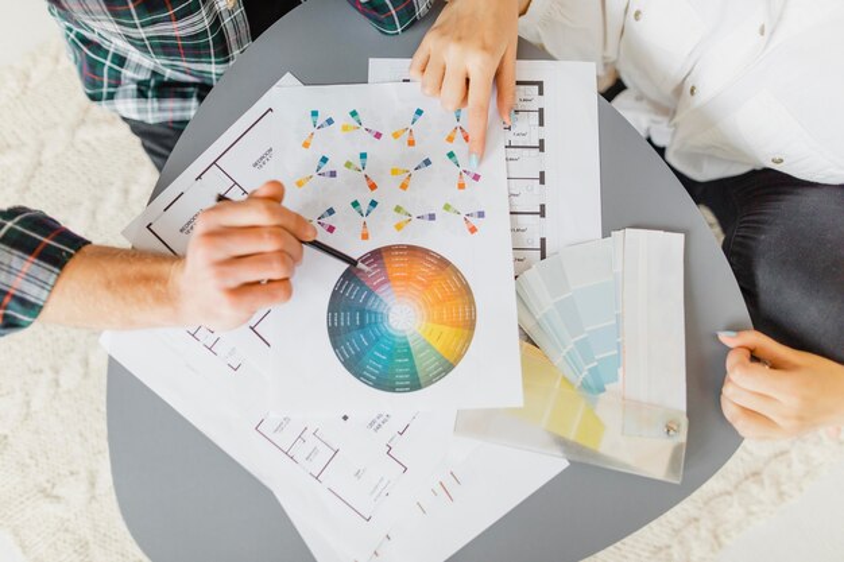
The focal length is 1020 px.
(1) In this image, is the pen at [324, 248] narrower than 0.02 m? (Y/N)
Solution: Y
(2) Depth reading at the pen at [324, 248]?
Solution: about 0.879 m
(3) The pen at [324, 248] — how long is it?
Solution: about 0.148 m
